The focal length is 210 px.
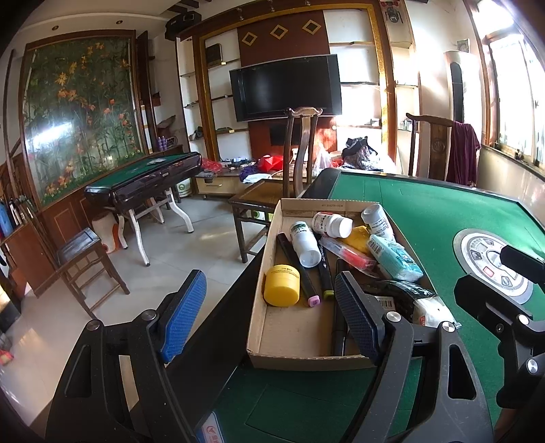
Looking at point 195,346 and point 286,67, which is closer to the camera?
point 195,346

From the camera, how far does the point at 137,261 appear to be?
5.277 feet

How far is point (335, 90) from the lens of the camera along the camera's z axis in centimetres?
174.5

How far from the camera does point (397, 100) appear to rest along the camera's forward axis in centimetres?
158.3

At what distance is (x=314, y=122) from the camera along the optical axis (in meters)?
1.147

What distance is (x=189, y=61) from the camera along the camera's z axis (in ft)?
6.921

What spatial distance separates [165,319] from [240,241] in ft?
4.518

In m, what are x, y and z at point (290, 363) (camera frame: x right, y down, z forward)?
(0.017, 0.117, 0.147)

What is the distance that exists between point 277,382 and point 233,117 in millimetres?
2779

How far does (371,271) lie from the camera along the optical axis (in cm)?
22.8

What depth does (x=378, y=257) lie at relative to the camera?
23.2 cm

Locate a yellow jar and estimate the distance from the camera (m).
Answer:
(282, 285), 0.213 m

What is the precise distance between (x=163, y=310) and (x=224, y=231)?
186.7 cm

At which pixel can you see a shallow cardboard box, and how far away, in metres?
[260, 301], 0.208 metres

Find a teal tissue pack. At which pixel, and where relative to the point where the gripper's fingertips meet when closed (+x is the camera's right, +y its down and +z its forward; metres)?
(393,257), offset (0.142, 0.005, 0.079)

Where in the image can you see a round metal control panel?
(491, 262)

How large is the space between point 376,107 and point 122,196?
7.873 feet

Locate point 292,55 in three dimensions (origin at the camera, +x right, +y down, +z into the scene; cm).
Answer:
(24.5, -185.5, 176.5)

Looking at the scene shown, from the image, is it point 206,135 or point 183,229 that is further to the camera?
point 206,135

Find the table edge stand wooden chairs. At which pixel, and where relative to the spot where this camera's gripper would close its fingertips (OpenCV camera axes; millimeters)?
[301, 153], offset (179, -426, 1002)

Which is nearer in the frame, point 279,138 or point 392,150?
point 392,150

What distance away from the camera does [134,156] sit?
2480mm

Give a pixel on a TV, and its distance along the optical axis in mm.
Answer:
(286, 87), 1907 mm
